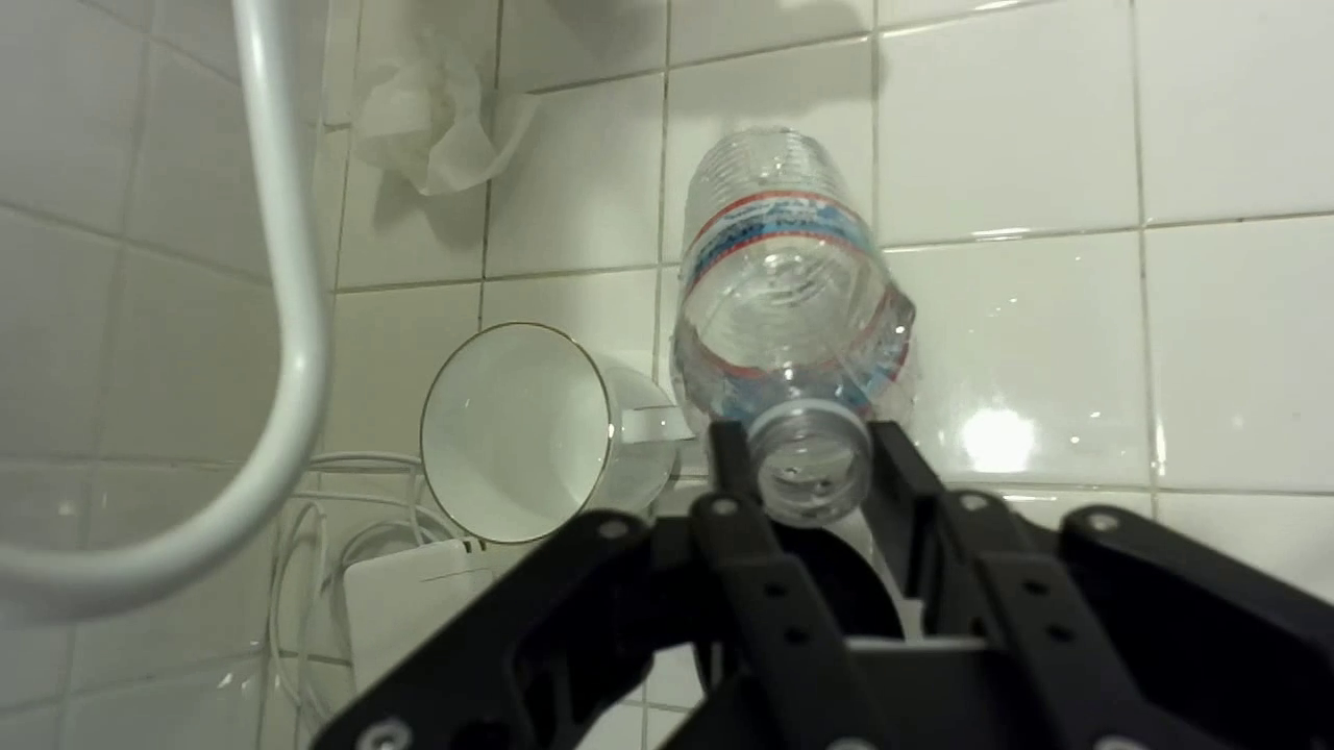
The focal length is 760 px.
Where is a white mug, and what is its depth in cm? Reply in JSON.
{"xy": [553, 425], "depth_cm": 37.9}
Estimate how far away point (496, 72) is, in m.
0.467
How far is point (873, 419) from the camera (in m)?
0.173
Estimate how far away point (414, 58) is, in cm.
49.2
